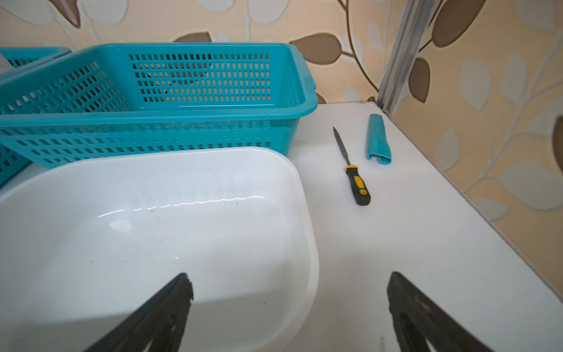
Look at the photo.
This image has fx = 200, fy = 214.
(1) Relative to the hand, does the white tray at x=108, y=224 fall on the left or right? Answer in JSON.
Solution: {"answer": "left"}
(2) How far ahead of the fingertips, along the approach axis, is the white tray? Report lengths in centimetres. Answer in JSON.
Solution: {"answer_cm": 10.1}
